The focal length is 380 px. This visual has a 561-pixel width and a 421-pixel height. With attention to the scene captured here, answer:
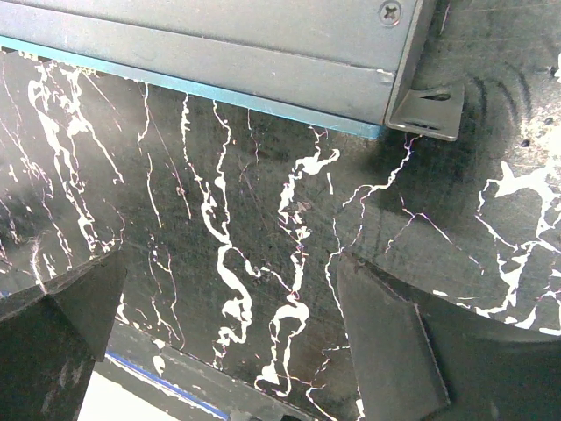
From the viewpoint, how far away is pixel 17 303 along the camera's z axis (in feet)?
0.278

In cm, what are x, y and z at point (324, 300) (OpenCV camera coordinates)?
(2.5, 5.2, 22.1)

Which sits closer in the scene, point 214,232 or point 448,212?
point 448,212

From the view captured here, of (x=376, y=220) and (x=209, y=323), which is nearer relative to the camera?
(x=376, y=220)

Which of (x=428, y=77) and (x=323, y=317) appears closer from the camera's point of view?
(x=428, y=77)

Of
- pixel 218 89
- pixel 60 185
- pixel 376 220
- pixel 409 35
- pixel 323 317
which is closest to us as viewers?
pixel 409 35

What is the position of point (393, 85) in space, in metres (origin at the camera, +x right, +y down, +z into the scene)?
(0.031, -0.035, 0.110)

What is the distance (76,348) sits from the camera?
0.332 feet

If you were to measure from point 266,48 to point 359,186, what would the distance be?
8.1 cm

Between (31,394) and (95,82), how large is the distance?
187 mm

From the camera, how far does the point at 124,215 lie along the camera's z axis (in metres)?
0.264

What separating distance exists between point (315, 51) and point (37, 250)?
353 mm

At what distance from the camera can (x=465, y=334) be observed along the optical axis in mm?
69

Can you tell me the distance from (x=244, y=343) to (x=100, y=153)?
16.8cm

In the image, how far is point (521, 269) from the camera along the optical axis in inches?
6.51

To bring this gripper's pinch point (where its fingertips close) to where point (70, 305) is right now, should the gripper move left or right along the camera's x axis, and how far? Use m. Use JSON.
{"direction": "left", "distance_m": 0.036}

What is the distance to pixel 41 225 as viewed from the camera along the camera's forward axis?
1.064 ft

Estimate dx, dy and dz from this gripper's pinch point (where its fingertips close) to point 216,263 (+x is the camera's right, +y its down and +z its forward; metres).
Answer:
(-0.021, 0.016, 0.099)

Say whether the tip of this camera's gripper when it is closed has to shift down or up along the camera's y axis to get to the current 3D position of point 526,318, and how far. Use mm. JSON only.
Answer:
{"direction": "down", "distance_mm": 29}

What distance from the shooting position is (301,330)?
0.242m

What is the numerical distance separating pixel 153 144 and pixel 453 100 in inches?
6.22

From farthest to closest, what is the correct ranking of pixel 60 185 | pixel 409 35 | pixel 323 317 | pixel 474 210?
1. pixel 60 185
2. pixel 323 317
3. pixel 474 210
4. pixel 409 35

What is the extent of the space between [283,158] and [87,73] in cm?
13.1

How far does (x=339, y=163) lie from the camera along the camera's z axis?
17.7 centimetres

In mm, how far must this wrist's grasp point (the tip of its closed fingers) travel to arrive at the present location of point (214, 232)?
88

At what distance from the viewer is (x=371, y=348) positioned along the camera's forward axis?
0.111m

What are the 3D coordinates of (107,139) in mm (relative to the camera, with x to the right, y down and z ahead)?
(-111, -45, 234)
